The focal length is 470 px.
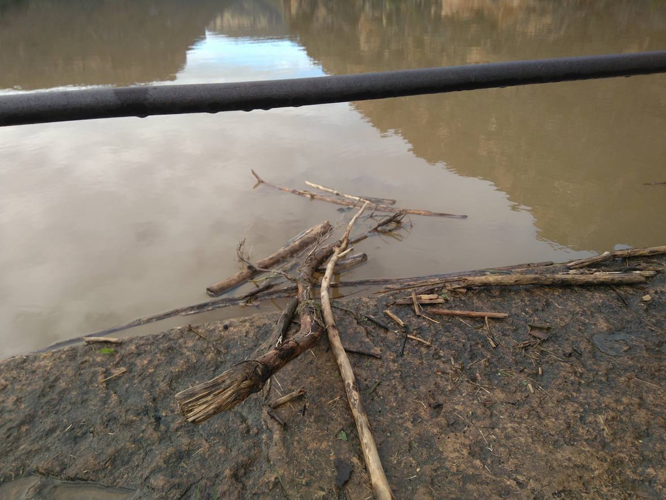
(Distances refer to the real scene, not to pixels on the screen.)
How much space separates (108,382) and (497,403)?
2006mm

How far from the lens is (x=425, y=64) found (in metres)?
12.1

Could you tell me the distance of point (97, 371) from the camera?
2.59 meters

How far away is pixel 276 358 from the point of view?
225 cm

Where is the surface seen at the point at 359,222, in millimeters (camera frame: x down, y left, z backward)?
(-280, -275, -4847)

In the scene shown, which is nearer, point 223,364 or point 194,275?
point 223,364

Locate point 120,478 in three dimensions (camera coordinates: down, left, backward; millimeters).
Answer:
(969, 902, -2002)

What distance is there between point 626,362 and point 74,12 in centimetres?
3184

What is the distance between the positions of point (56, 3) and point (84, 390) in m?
35.7

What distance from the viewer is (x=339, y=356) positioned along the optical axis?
97.2 inches

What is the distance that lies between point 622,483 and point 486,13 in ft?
73.2

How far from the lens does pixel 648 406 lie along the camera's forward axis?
7.33ft

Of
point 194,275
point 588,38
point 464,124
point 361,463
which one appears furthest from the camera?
point 588,38

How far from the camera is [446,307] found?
3.03 m

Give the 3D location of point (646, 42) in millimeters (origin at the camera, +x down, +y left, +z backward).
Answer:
(-5698, -8637, -12963)

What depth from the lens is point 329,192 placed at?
213 inches

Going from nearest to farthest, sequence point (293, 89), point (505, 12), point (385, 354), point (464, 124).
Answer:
1. point (293, 89)
2. point (385, 354)
3. point (464, 124)
4. point (505, 12)

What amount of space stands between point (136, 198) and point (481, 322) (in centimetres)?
415

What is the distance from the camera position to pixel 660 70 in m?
1.49

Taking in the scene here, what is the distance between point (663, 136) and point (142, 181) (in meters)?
7.25

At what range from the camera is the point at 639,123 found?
23.8 feet

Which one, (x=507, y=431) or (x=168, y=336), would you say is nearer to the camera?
(x=507, y=431)

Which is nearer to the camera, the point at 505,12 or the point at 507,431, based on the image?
the point at 507,431
